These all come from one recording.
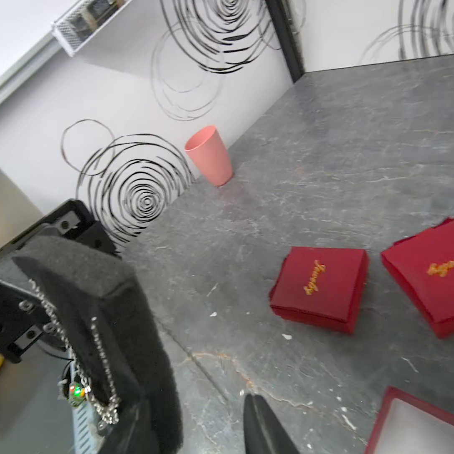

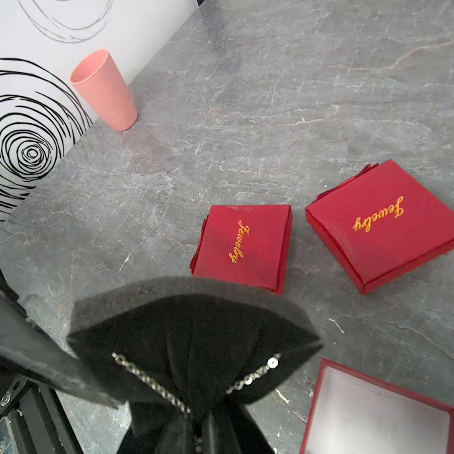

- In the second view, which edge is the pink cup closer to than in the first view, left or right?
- left
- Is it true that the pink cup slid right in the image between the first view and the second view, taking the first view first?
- no
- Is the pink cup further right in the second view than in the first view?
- no
